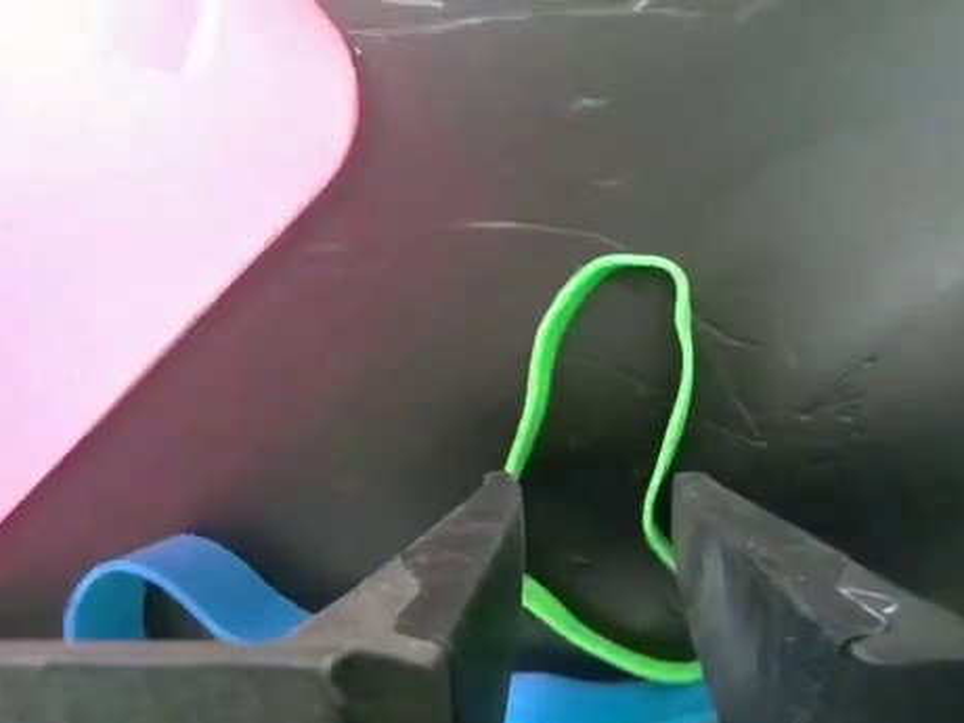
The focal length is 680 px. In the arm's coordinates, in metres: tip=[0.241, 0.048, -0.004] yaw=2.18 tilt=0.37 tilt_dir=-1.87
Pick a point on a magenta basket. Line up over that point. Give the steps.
Magenta basket: at (72, 250)
Where the gripper would land: (607, 493)
Gap right in the image ≈ -0.107 m
Gap up in the image ≈ 0.046 m
Image right, in the arm's axes = (cos(yaw), sin(yaw)) = (cos(2.18), sin(2.18)) = (-0.572, 0.820)
Image up, in the arm's axes = (-sin(yaw), cos(yaw)) = (-0.820, -0.572)
Move = gap right × image right + gap up × image up = -0.107 × (-0.572, 0.820) + 0.046 × (-0.820, -0.572) = (0.023, -0.114) m
Goal = tip + move = (0.241, 0.048) + (0.023, -0.114) = (0.264, -0.066) m
Distance to move = √(0.023² + (-0.114)²) = 0.116 m
Already lined up (within 0.02 m)? 0.116 ≥ 0.02, so no
